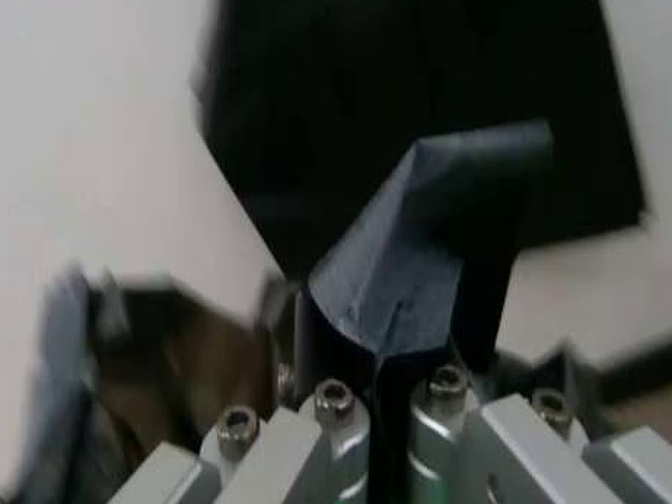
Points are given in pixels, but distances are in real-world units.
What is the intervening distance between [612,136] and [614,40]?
65 millimetres

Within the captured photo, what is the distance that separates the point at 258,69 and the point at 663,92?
32.5 cm

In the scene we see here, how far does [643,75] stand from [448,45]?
17.0 centimetres

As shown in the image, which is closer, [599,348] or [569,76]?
[569,76]

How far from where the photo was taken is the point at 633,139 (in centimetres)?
36.2

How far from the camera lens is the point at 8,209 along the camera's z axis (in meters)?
0.480

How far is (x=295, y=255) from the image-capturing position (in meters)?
0.429

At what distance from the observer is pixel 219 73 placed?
0.373 m

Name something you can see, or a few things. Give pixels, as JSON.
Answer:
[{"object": "film", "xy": [427, 248]}]

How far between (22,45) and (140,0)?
122 millimetres

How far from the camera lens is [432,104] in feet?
1.211

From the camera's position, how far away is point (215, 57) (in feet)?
1.220

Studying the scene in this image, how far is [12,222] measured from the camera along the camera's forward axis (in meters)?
0.486

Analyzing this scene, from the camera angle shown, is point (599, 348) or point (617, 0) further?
point (599, 348)

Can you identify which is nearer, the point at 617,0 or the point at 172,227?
the point at 617,0

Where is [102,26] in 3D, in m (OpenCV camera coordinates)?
(-0.203, -0.147, 0.402)

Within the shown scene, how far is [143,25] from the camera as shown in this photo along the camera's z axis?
39.9 cm

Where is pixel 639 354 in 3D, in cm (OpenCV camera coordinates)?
(31.1, 8.0, 50.4)
